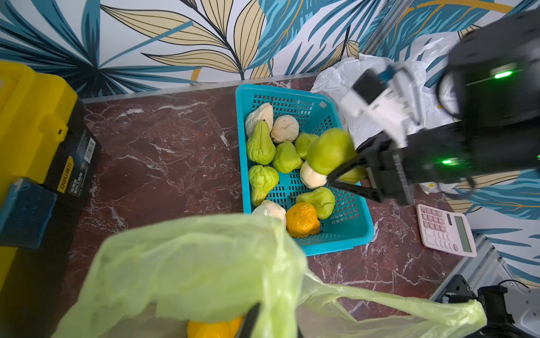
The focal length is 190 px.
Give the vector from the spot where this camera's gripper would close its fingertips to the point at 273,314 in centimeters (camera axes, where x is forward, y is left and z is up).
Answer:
(-2.7, -0.1, 0.1)

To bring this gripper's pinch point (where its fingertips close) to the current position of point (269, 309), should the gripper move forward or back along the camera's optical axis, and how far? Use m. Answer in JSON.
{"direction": "back", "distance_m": 0.026}

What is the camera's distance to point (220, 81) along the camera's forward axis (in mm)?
585

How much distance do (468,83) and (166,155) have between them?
19.00 inches

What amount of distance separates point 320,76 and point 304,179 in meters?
0.375

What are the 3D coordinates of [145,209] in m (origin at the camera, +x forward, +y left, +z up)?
(0.372, 0.244, -0.075)

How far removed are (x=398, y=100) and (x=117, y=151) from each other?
0.504 m

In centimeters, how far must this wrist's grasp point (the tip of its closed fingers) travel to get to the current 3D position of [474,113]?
21.9

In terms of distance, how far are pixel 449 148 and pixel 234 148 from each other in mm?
402

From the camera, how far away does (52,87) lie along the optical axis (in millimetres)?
257

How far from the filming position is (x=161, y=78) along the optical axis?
0.489m

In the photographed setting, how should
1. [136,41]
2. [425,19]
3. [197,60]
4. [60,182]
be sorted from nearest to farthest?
[60,182]
[136,41]
[197,60]
[425,19]

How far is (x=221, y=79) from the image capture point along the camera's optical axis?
0.579 m

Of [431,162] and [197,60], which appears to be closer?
[431,162]

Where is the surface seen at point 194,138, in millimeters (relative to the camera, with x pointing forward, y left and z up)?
(464, 184, 69)

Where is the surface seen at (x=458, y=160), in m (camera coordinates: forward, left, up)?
(0.193, -0.193, 0.008)

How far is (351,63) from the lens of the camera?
61.6cm

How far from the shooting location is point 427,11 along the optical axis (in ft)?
1.975

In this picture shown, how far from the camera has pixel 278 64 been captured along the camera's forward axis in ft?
2.088

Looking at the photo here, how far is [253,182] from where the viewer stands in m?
0.412

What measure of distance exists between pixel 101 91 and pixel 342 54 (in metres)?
0.788

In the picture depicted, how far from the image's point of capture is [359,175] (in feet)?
0.931

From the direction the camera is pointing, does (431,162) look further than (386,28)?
No

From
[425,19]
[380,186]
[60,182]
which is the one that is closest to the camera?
[380,186]

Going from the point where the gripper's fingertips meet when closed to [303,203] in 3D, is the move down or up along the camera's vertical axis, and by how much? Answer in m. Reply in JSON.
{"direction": "down", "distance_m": 0.024}

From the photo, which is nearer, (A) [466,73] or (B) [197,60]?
(A) [466,73]

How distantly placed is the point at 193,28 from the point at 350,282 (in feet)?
2.134
